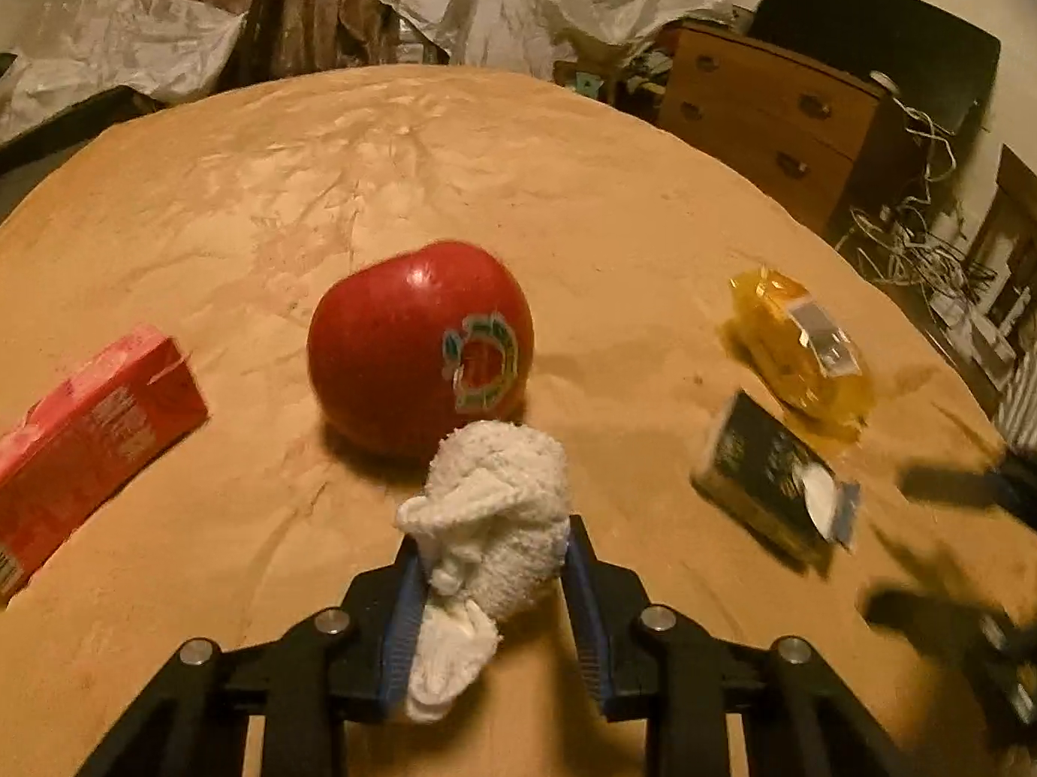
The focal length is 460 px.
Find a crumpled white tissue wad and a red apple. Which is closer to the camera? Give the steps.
Crumpled white tissue wad: pixel (492, 513), depth ≈ 9.5 cm
Red apple: pixel (417, 347), depth ≈ 12.3 cm
Compare the depths: 9.5 < 12.3
Answer: crumpled white tissue wad
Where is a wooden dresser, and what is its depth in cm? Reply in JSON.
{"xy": [779, 115], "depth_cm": 83.4}
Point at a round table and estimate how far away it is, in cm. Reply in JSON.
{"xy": [417, 167], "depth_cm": 35.9}
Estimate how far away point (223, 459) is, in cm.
14.8
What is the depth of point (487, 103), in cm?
56.8
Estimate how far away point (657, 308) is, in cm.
24.5
